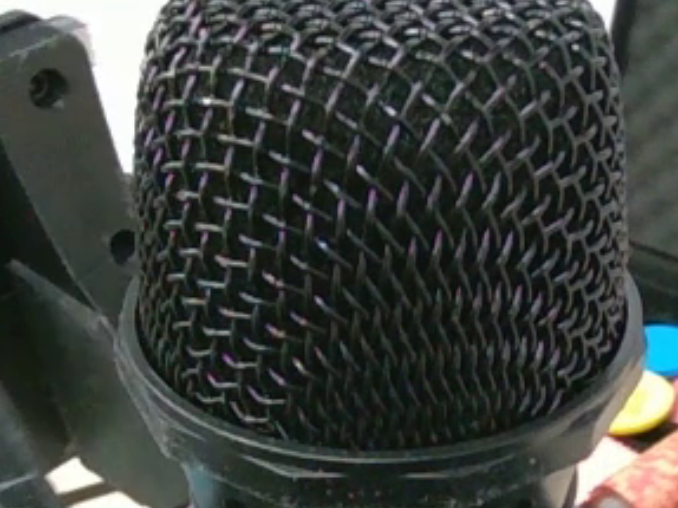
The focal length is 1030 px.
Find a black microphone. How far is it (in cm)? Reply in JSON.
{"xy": [383, 301], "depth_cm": 8.1}
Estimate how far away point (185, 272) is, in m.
0.084
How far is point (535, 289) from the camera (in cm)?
8.5
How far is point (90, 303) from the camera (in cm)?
19.0
